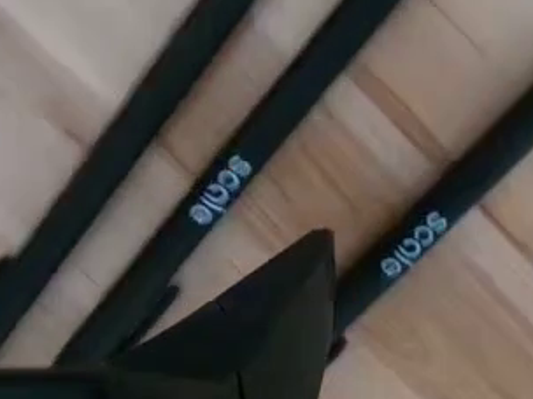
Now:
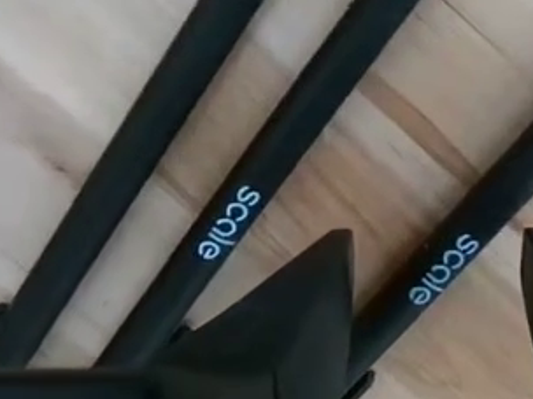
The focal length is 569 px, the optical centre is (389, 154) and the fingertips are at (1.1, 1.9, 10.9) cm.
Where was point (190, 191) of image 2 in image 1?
[186, 160]
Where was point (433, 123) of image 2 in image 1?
[411, 108]
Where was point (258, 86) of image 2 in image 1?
[254, 67]
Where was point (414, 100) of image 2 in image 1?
[394, 87]
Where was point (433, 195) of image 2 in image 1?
[408, 174]
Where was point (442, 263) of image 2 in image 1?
[413, 237]
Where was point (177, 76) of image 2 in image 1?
[182, 53]
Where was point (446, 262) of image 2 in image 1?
[416, 237]
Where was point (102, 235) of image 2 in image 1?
[103, 196]
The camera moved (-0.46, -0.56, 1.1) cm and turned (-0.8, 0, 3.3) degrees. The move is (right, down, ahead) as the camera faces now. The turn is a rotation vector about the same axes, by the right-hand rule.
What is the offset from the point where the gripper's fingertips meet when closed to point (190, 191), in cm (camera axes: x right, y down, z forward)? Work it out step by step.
In image 1: (186, 160)
Lens distortion: small
With the camera's turn undone = (186, 160) rotated by (0.8, 0, -3.3) degrees = (186, 164)
Shift in y = 164 - 191 = -27 px
Pixels from centre = 164 - 154 = 10 px
Depth = (focal length * move down - pixels from centre * move ahead) / shift = (569 * (-0.56) - 10 * 1.1) / (-27) = (-318.64 - 11) / (-27) = -329.64 / (-27) = 12.2 cm
Right of the camera = (x - centre x) * depth / focal length = (190 - 389) * 12.2 / 569 = -4.3 cm
Down from the camera = (y - centre y) * depth / focal length = (191 - 154) * 12.2 / 569 = 0.8 cm
Offset = (right, down, depth) - fingertips = (-4.3, 0.8, 12.2) - (1.1, 1.9, 10.9) = (-5.4, -1.1, 1.3) cm
Is that point where the fingertips would close? no
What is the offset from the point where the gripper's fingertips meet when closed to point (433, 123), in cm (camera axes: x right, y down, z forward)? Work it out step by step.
In image 1: (411, 108)
Lens distortion: small
With the camera's turn undone = (411, 108) rotated by (0.8, 0, -3.3) degrees = (408, 99)
Shift in x = 408 - 433 = -25 px
Pixels from centre = 408 - 389 = 19 px
Depth = (focal length * move right - pixels from centre * move ahead) / shift = (569 * (-0.46) - 19 * 1.1) / (-25) = (-261.74 - 20.9) / (-25) = -282.64 / (-25) = 11.3 cm
Right of the camera = (x - centre x) * depth / focal length = (433 - 389) * 11.3 / 569 = 0.9 cm
Down from the camera = (y - centre y) * depth / focal length = (123 - 154) * 11.3 / 569 = -0.6 cm
Offset = (right, down, depth) - fingertips = (0.9, -0.6, 11.3) - (1.1, 1.9, 10.9) = (-0.2, -2.5, 0.4) cm
Is that point where the fingertips would close? no
